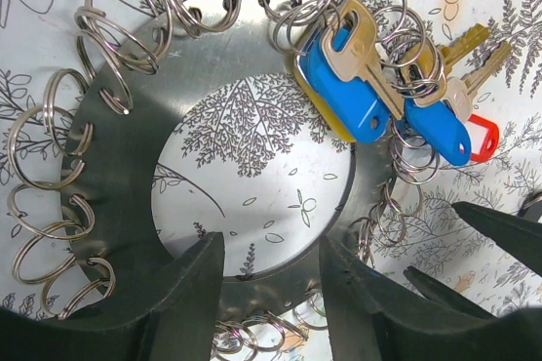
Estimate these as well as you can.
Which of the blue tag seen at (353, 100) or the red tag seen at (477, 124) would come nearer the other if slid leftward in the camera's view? the red tag
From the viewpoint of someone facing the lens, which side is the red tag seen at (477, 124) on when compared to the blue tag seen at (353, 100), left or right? left
